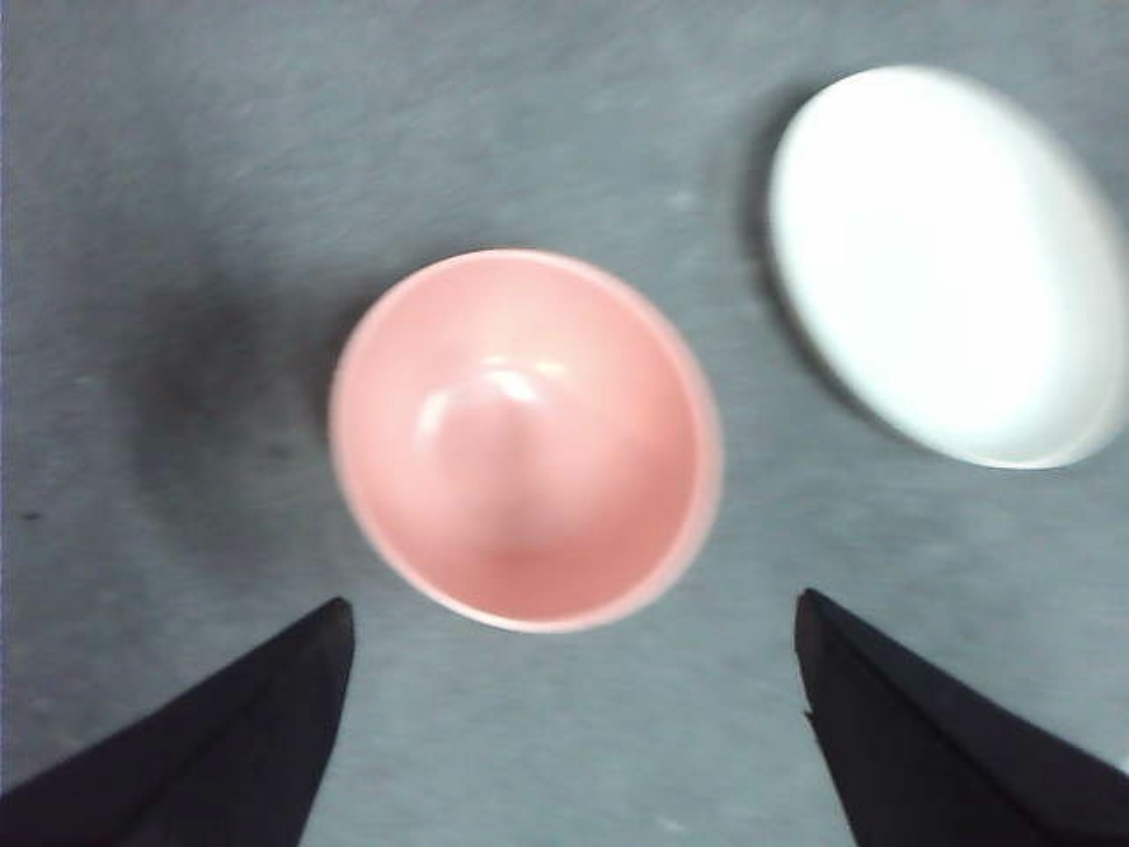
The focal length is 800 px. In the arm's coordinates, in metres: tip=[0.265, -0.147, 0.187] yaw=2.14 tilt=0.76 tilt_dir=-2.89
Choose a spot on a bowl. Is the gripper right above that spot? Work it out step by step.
Bowl: at (526, 431)
Spot straight below the gripper: (442, 677)
Offset right in the picture ≈ 0.026 m
Offset up in the picture ≈ 0.088 m
Picture right, in the arm's axes = (cos(yaw), sin(yaw)) = (cos(2.14), sin(2.14)) = (-0.539, 0.842)
Picture up, in the arm's axes = (-sin(yaw), cos(yaw)) = (-0.842, -0.539)
Move = offset right × picture right + offset up × picture up = 0.026 × (-0.539, 0.842) + 0.088 × (-0.842, -0.539) = (-0.088, -0.026) m
Goal = tip + move = (0.265, -0.147) + (-0.088, -0.026) = (0.177, -0.173) m
Length of the move = √((-0.088)² + (-0.026)²) = 0.092 m
Lined up (within 0.02 m)? 0.092 ≥ 0.02, so no
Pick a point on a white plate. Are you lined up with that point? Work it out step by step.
White plate: at (949, 247)
Spot straight below the gripper: (442, 677)
Offset right in the picture ≈ 0.239 m
Offset up in the picture ≈ 0.206 m
Picture right, in the arm's axes = (cos(yaw), sin(yaw)) = (cos(2.14), sin(2.14)) = (-0.539, 0.842)
Picture up, in the arm's axes = (-sin(yaw), cos(yaw)) = (-0.842, -0.539)
Move = offset right × picture right + offset up × picture up = 0.239 × (-0.539, 0.842) + 0.206 × (-0.842, -0.539) = (-0.302, 0.090) m
Goal = tip + move = (0.265, -0.147) + (-0.302, 0.090) = (-0.037, -0.057) m
Length of the move = √((-0.302)² + 0.090²) = 0.315 m
Lined up (within 0.02 m)? 0.315 ≥ 0.02, so no
